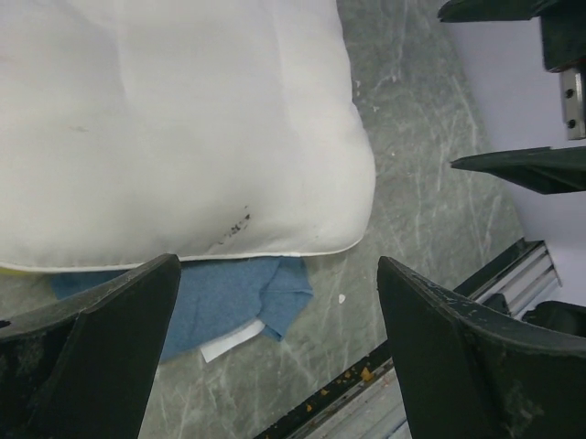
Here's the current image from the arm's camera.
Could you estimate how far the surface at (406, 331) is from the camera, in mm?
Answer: 113 mm
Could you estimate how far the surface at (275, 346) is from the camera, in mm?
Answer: 357 mm
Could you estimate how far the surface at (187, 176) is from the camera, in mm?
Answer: 228 mm
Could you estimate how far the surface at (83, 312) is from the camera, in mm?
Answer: 87 mm
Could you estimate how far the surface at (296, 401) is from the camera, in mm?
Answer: 359 mm
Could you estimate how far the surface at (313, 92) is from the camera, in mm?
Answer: 320 mm
